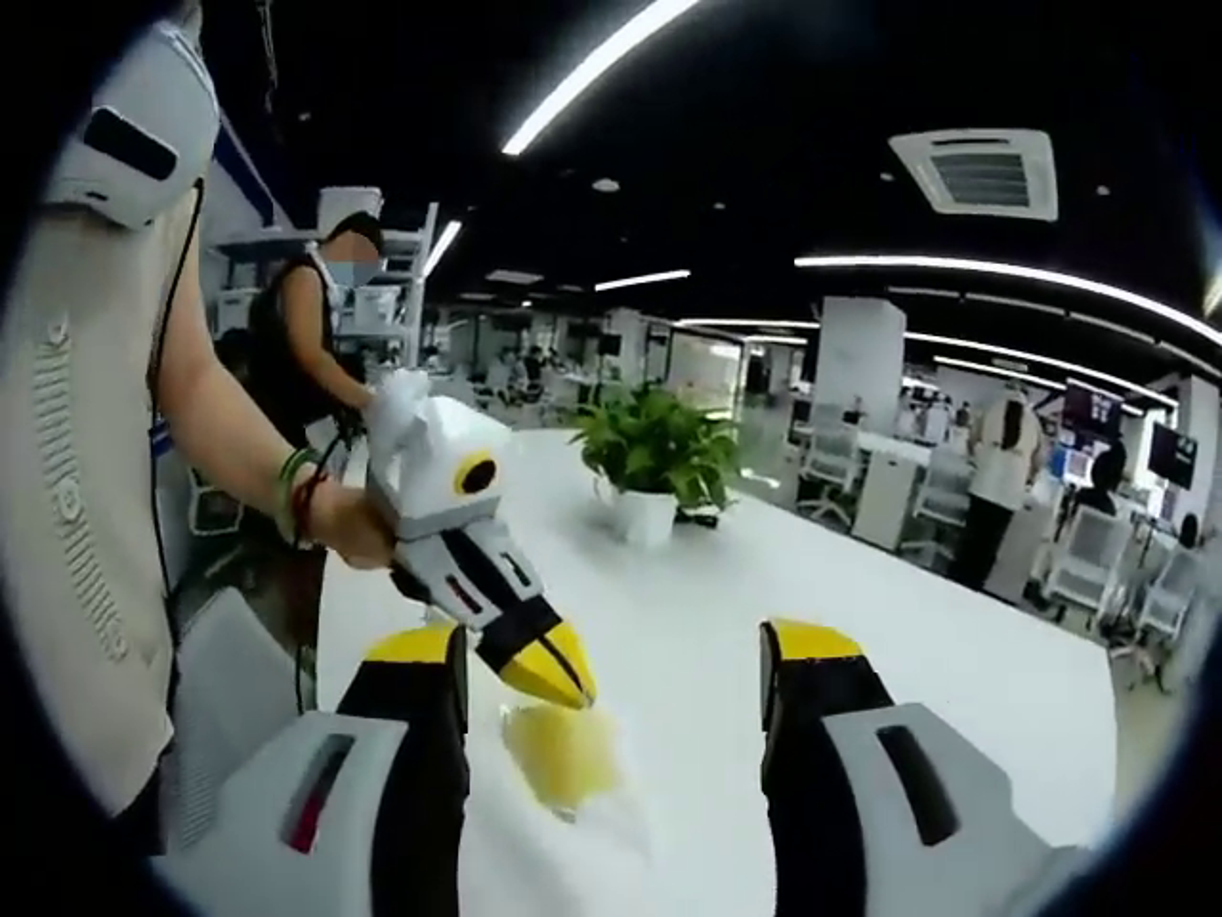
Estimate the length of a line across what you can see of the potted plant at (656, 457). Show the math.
Real size ≈ 28.3 cm
Edges: (609, 480), (729, 422)
Size in the image = √((729 - 609)² + (480 - 422)²) = 133 px
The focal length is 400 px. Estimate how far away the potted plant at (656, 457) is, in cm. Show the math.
Distance from the camera = focal length × real size / size in the image = 400 × 28.3 / 133 = 85.1 cm
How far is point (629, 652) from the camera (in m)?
0.525
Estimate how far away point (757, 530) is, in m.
1.000
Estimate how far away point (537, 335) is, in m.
5.998
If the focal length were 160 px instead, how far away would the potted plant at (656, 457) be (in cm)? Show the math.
Distance from the camera = focal length × real size / size in the image = 160 × 28.3 / 133 = 34.0 cm
